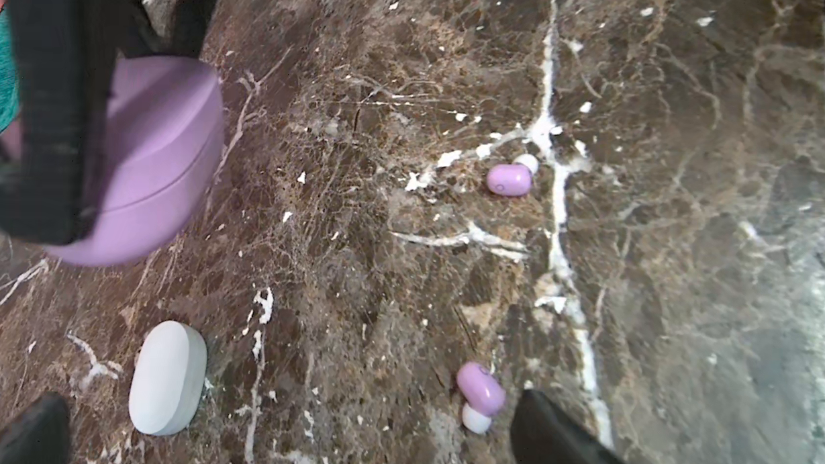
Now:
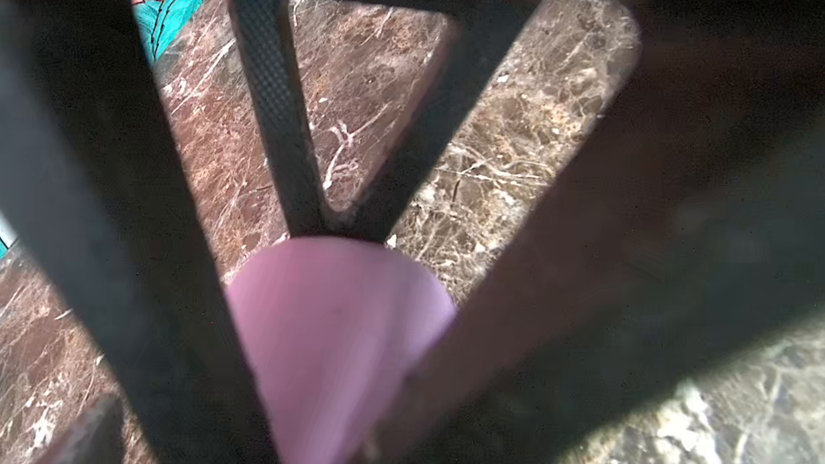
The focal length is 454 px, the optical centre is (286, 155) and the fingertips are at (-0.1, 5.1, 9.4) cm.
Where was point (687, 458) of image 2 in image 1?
[558, 320]
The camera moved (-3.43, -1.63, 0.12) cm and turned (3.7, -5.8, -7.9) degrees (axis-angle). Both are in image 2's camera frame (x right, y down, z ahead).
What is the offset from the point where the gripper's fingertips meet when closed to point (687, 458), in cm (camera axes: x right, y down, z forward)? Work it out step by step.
Match in image 1: (558, 320)
Lens distortion: small
Corrected for the turn = (558, 320) rotated by (-3.7, 5.8, 7.9) degrees = (603, 410)
Disparity in x = 603 - 687 = -84 px
Pixels from centre = 603 - 286 = 317 px
Depth = (focal length * move right - pixels from centre * move ahead) / disparity = (454 * (-3.43) - 317 * 0.12) / (-84) = (-1557.22 - 38.04) / (-84) = -1595.26 / (-84) = 19.0 cm
Right of the camera ≈ 16.8 cm
Down from the camera ≈ 11.9 cm
From the fingertips = (right, down, depth) - fingertips = (16.8, 11.9, 19.0) - (-0.1, 5.1, 9.4) = (16.9, 6.8, 9.6) cm
Would the fingertips close on that exact spot? no
